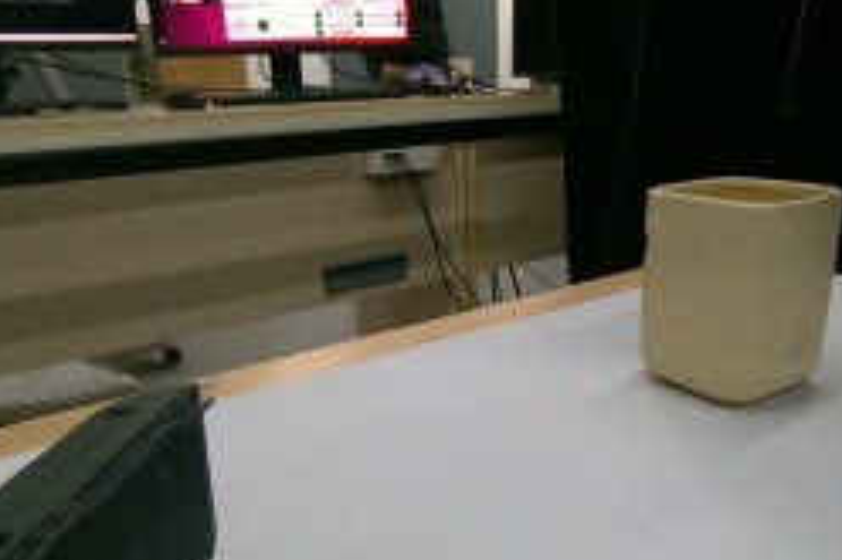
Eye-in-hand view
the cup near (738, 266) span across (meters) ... 0.098
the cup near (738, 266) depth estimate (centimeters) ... 36.7
